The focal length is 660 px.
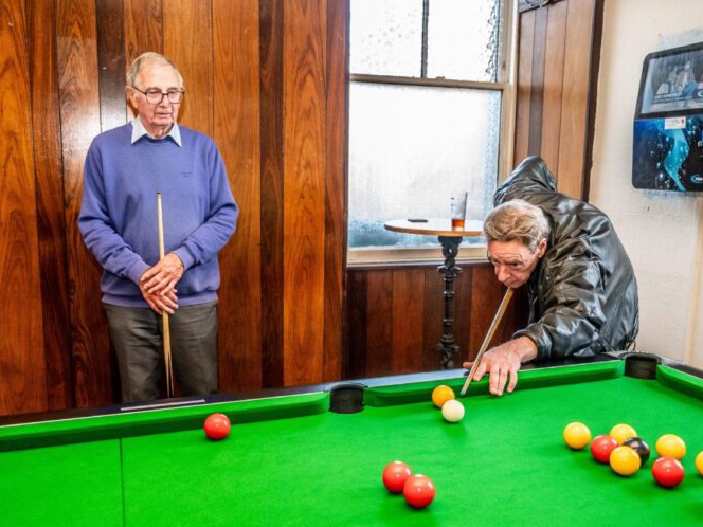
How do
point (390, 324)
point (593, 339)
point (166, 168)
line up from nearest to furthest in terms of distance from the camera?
1. point (593, 339)
2. point (166, 168)
3. point (390, 324)

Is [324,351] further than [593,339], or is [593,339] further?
[324,351]

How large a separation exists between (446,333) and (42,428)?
2.36 m

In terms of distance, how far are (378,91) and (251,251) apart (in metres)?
1.31

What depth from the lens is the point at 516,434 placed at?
54.7 inches

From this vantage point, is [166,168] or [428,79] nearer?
[166,168]

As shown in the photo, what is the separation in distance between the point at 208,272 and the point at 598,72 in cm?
235

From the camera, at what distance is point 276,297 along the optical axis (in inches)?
123

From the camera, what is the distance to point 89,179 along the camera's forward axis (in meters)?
2.43

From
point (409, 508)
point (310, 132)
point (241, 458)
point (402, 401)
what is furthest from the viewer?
point (310, 132)

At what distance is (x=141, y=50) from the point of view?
279 cm

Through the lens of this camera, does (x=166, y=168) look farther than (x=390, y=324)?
No

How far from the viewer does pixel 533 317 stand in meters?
2.37

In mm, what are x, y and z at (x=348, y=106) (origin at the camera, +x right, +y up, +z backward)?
(-12, 738, -3134)

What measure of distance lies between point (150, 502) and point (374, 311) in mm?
2583

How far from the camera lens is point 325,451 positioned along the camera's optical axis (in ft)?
4.25

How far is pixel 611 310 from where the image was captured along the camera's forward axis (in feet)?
7.62

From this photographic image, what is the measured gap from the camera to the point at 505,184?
9.57 feet

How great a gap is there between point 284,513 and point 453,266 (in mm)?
2431

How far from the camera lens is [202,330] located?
8.32 feet

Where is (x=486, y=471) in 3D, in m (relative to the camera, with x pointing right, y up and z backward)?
(0.25, -0.38, -1.21)

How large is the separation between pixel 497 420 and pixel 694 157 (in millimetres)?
1871

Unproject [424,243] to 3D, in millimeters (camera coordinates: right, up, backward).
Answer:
(433, 117, -3960)
